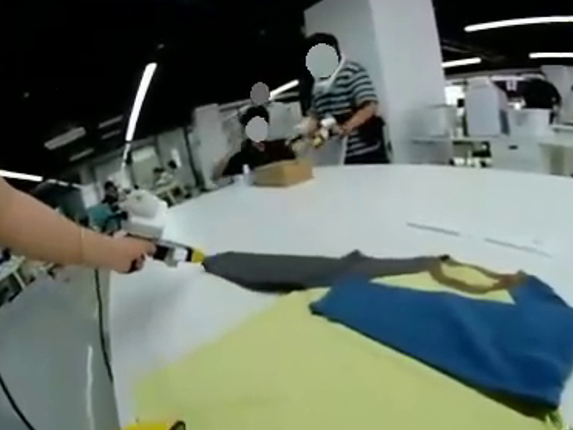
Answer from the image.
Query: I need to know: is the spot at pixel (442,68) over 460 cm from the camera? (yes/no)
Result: No.
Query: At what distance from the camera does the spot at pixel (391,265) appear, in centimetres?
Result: 44.5 cm or so.
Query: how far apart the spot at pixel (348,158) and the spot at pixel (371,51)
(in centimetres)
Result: 176.1 cm or so.
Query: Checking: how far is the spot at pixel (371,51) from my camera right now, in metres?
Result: About 2.844 m from the camera.
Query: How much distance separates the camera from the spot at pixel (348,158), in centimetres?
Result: Roughly 173.3 cm.
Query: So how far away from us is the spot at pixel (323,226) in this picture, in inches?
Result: About 28.0 in from the camera.
